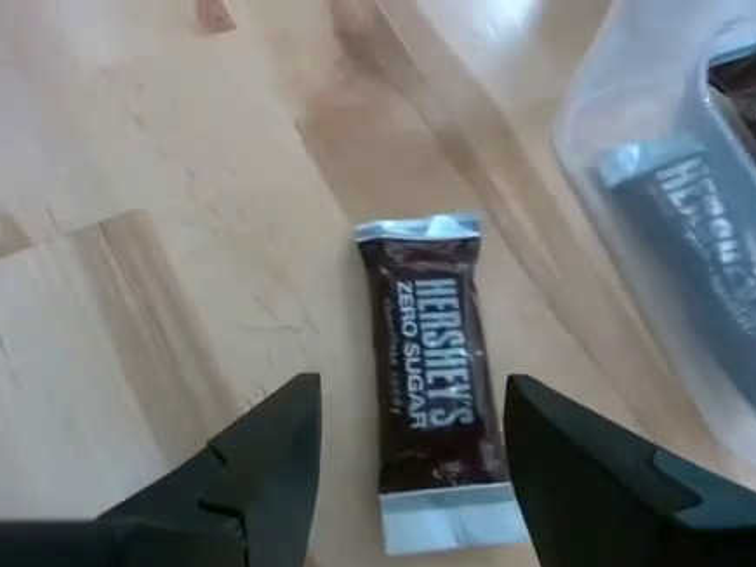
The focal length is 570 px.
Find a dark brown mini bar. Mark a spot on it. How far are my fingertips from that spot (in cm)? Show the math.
Where the fingertips would meet: pixel (428, 408), depth ≈ 10.9 cm
Dark brown mini bar: pixel (426, 392), depth ≈ 13.0 cm
Ahead = object depth - fingertip depth = 13.0 - 10.9 = 2.1 cm
Right of the fingertips ≈ 0.2 cm
Down from the fingertips ≈ 0.0 cm
Total distance = sqrt(ahead^2 + right^2 + down^2) = sqrt(2.1^2 + 0.2^2 + 0.0^2) = 2.1 cm
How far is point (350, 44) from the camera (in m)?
0.17
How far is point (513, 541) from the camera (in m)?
0.12
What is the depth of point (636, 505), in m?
0.06
